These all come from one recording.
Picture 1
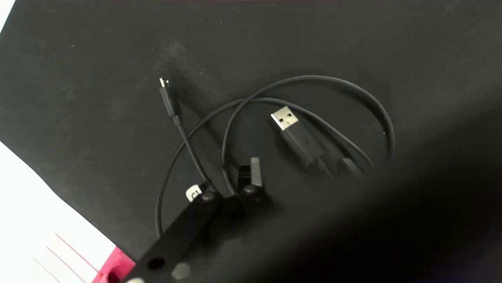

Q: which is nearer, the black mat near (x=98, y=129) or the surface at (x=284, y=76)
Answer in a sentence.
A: Measured from the camera, the closer of the black mat near (x=98, y=129) and the surface at (x=284, y=76) is the surface at (x=284, y=76).
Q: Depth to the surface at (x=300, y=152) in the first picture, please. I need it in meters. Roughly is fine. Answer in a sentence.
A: From the lens, the surface at (x=300, y=152) in the first picture is about 0.18 meters away.
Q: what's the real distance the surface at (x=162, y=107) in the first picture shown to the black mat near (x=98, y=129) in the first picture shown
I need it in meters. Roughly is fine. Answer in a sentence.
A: Taking depth into account, the surface at (x=162, y=107) in the first picture shown and the black mat near (x=98, y=129) in the first picture shown are 0.06 meters apart.
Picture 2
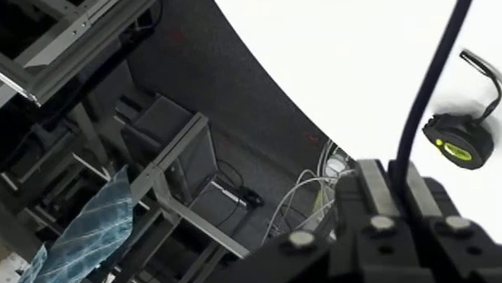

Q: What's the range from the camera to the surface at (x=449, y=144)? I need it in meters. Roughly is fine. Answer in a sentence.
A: Seen from the camera, the surface at (x=449, y=144) lies at a depth of 0.78 meters.
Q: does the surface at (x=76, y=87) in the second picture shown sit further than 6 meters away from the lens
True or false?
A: false
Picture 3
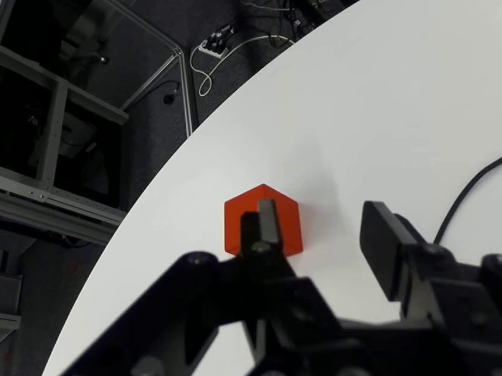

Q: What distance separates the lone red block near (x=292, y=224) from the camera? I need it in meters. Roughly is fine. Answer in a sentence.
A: The image puts the lone red block near (x=292, y=224) at a depth of 0.41 meters.
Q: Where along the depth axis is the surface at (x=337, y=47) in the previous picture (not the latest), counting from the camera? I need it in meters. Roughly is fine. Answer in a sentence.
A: The distance from the camera to the surface at (x=337, y=47) in the previous picture (not the latest) is 0.83 meters.
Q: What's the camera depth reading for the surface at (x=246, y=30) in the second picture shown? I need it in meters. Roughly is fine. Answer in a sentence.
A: Relative to the camera, the surface at (x=246, y=30) in the second picture shown sits at a depth of 0.97 meters.
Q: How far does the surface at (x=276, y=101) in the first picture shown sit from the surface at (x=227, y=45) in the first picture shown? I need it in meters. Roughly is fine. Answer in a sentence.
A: The surface at (x=276, y=101) in the first picture shown lies at a distance from the surface at (x=227, y=45) in the first picture shown of about 0.05 meters.
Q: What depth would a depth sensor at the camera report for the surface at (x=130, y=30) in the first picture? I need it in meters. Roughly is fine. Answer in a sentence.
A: The image puts the surface at (x=130, y=30) in the first picture at a depth of 0.19 meters.
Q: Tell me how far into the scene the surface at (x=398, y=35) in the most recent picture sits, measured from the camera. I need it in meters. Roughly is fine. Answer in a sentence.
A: The depth of the surface at (x=398, y=35) in the most recent picture is 0.42 meters.
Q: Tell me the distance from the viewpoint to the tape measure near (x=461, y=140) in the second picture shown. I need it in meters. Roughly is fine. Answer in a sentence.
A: The z-distance from the camera to the tape measure near (x=461, y=140) in the second picture shown is 0.75 meters.
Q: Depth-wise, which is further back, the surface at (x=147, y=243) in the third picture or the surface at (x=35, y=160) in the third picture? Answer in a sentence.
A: Of the pair the surface at (x=147, y=243) in the third picture and the surface at (x=35, y=160) in the third picture, the one farther out is the surface at (x=35, y=160) in the third picture.
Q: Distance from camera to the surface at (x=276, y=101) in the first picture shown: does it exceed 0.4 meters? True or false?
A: false
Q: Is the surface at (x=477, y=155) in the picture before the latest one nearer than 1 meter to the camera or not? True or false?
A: true
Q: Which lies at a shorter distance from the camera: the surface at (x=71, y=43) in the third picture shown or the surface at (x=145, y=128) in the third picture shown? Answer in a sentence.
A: Out of the surface at (x=71, y=43) in the third picture shown and the surface at (x=145, y=128) in the third picture shown, closest to the camera is the surface at (x=145, y=128) in the third picture shown.
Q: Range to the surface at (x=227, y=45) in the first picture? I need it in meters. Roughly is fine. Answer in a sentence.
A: The camera is separated from the surface at (x=227, y=45) in the first picture by 0.18 meters.
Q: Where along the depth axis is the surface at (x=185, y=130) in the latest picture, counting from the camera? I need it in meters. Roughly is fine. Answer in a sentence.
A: The distance from the camera to the surface at (x=185, y=130) in the latest picture is 2.60 meters.
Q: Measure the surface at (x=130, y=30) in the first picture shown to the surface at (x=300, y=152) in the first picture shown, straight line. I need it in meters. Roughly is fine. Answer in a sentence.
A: Taking depth into account, the surface at (x=130, y=30) in the first picture shown and the surface at (x=300, y=152) in the first picture shown are 0.14 meters apart.
